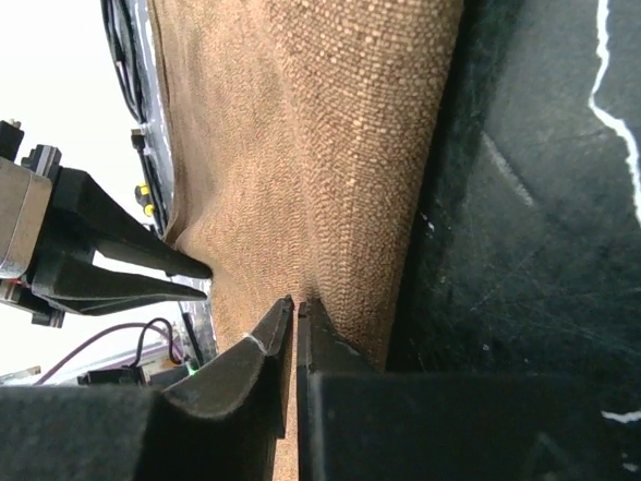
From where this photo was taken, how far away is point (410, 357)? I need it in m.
Roughly 0.110 metres
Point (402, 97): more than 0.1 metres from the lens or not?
No
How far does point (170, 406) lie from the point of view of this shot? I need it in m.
Roughly 0.040 metres
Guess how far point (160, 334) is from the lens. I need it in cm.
Roughly 63.2 centimetres
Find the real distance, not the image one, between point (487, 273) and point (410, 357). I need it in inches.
Roughly 1.5 inches
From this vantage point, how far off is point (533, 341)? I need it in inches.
Roughly 2.8 inches
